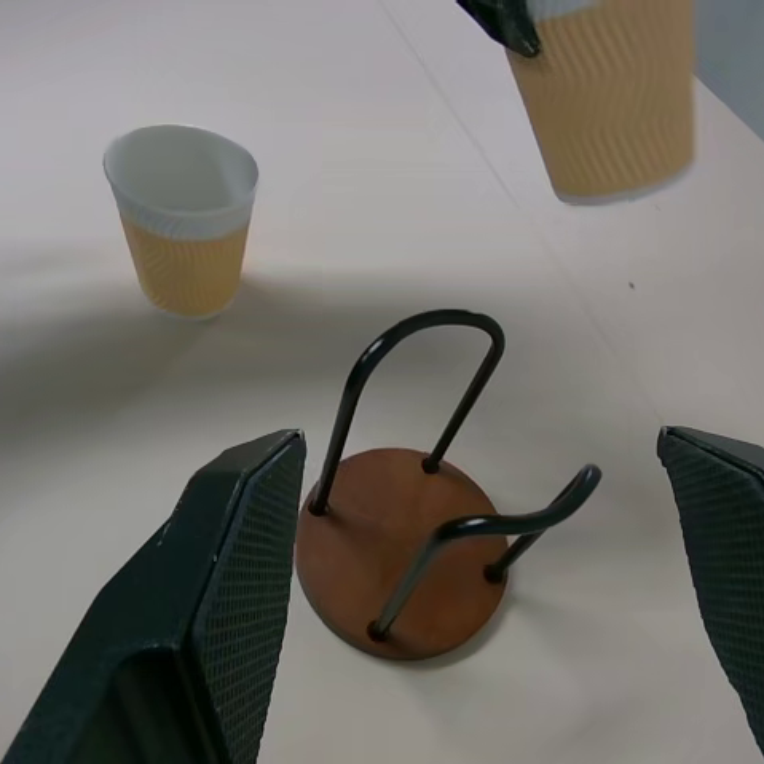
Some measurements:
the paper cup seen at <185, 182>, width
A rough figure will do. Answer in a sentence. My estimate is 6 centimeters.
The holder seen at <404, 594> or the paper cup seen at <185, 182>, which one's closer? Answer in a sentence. It's the holder.
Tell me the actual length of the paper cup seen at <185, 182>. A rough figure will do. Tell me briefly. 10 centimeters.
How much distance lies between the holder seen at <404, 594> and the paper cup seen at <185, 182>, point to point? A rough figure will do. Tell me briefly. Straight line: 25 centimeters.
